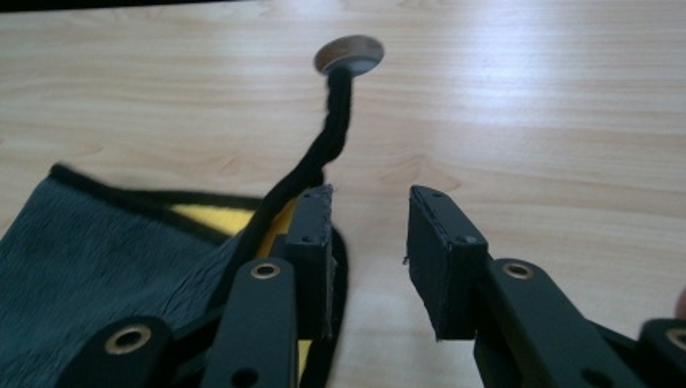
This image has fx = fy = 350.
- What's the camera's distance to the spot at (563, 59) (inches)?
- Roughly 8 inches.
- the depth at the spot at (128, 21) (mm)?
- Roughly 350 millimetres.
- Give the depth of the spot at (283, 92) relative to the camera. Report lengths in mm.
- Roughly 237 millimetres.
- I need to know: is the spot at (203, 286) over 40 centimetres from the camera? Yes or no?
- No.
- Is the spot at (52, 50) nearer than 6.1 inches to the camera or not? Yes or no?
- No.
